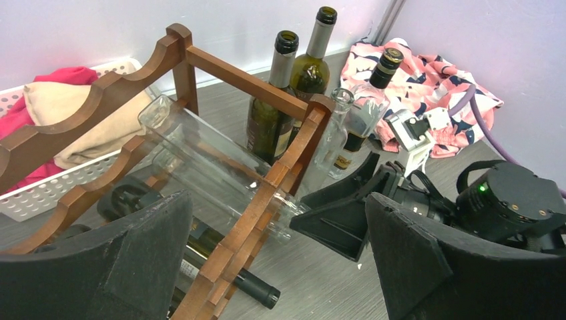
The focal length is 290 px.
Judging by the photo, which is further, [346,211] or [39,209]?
[39,209]

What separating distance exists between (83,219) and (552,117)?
0.949m

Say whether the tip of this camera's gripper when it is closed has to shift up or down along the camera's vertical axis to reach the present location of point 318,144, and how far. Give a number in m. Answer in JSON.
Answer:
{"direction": "up", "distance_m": 0.041}

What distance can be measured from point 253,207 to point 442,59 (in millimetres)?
778

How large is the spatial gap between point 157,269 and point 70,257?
4.7 centimetres

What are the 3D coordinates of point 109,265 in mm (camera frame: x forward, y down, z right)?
(77, 28, -47)

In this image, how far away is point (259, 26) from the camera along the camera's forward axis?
680mm

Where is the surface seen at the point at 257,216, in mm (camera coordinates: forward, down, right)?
(265, 50, -23)

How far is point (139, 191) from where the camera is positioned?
16.82 inches

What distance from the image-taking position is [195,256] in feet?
1.314

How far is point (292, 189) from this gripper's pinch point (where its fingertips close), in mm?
333

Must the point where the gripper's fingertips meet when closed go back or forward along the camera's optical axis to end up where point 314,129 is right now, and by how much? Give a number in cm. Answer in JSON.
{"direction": "forward", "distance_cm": 17.0}

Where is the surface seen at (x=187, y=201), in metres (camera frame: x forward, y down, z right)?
(0.141, 0.019, -0.046)

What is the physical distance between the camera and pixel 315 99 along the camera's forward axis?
329mm

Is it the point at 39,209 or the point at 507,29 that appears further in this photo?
the point at 507,29

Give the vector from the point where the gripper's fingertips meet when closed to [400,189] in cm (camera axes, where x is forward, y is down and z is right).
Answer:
(13.9, 1.0, 12.0)

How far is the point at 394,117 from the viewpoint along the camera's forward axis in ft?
0.998

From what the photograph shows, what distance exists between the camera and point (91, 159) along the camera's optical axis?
452 mm

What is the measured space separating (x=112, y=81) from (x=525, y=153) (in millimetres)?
879

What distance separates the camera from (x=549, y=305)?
0.050 m

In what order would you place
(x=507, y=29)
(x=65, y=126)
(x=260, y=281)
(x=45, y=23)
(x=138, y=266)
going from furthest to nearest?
(x=507, y=29)
(x=45, y=23)
(x=260, y=281)
(x=65, y=126)
(x=138, y=266)

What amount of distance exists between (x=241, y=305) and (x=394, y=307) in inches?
15.03

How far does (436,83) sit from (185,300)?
0.803 m

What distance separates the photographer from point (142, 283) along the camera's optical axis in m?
0.096

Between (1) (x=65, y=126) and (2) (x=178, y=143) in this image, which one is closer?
(1) (x=65, y=126)

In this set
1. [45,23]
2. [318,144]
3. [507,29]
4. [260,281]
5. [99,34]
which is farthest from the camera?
[507,29]

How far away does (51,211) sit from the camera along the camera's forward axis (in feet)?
1.514
